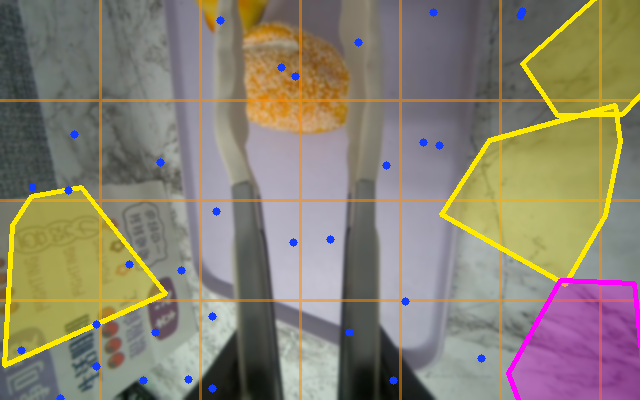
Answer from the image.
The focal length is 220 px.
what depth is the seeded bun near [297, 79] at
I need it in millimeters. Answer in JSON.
{"result_mm": 133}
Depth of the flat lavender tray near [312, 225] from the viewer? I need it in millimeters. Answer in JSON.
{"result_mm": 199}
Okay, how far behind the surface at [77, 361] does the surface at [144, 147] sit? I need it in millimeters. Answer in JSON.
{"result_mm": 97}
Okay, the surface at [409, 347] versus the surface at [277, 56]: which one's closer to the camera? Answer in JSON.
{"result": "surface at [277, 56]"}
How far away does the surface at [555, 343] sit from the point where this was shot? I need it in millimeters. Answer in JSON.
{"result_mm": 137}
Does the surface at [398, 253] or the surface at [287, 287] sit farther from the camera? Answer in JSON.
{"result": "surface at [287, 287]"}
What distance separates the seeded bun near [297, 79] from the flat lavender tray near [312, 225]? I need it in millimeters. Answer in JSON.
{"result_mm": 113}
